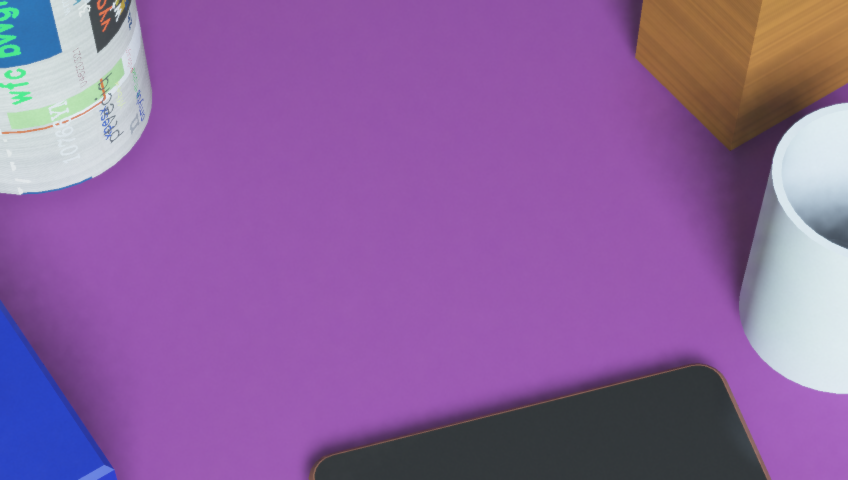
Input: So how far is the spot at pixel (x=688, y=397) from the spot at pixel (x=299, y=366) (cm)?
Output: Approximately 13.5 centimeters
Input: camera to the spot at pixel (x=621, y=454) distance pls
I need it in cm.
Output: Approximately 60.3 centimeters
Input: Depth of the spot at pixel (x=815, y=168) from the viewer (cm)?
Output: Approximately 62.4 centimeters
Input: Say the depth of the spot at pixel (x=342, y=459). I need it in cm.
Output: Approximately 60.2 centimeters
